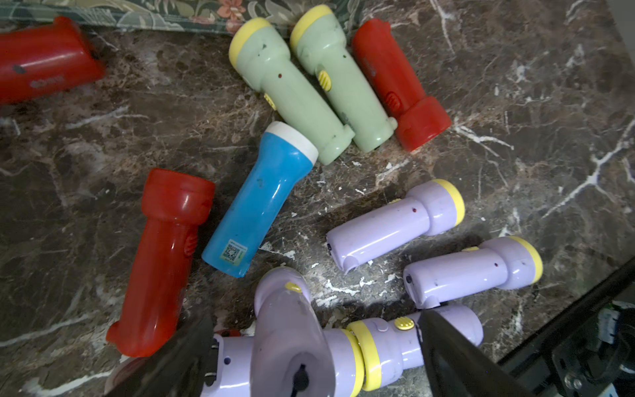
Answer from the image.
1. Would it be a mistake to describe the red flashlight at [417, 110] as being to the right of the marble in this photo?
yes
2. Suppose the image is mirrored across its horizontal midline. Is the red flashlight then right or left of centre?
right
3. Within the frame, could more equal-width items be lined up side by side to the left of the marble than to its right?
yes
